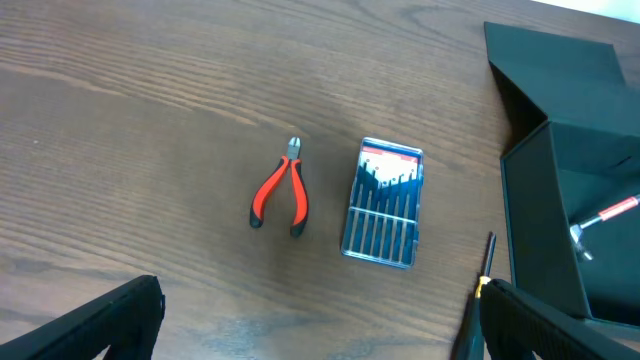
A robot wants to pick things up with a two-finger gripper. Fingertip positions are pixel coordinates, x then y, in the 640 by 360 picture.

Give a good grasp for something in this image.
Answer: [[341, 189], [425, 209]]

